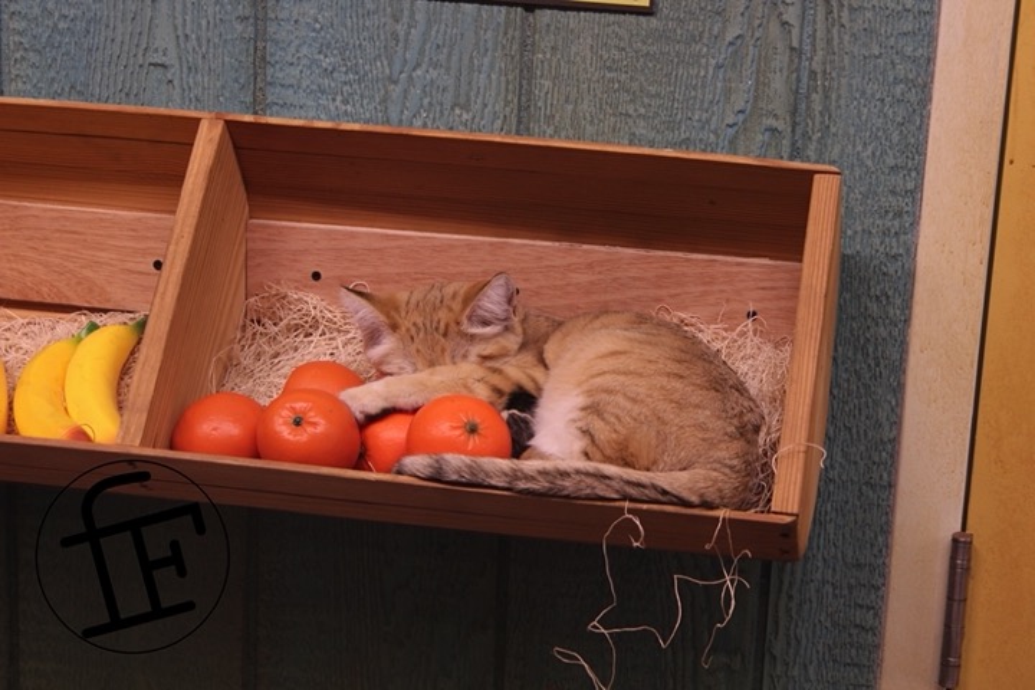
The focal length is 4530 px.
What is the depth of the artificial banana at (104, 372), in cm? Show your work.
Edges: (121, 323), (93, 441)
Actual size ≈ 9.2 cm
Apparent size = sqrt((121 - 93)^2 + (441 - 323)^2) = 121 px
Depth = focal length * actual size / apparent size = 4530 * 9.2 / 121 = 344.4 cm
